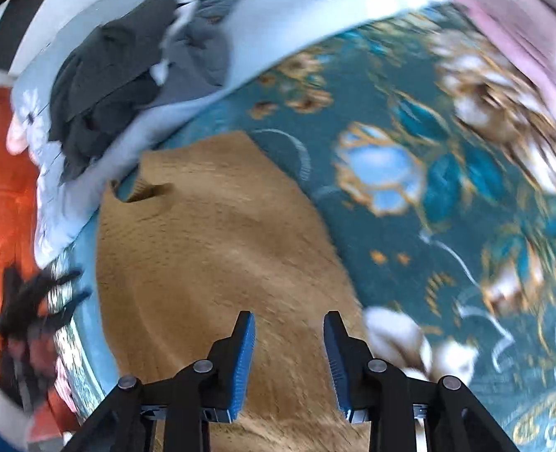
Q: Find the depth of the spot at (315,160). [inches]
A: ~8.2 inches.
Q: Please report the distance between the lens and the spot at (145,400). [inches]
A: ~2.3 inches.
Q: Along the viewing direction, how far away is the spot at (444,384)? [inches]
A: ~2.2 inches.
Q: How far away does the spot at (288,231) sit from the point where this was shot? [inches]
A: ~8.0 inches.
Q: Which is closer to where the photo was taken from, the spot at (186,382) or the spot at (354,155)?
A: The spot at (186,382).
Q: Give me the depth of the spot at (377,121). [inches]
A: ~7.3 inches.
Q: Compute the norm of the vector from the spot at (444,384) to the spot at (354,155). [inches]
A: ~6.8 inches.
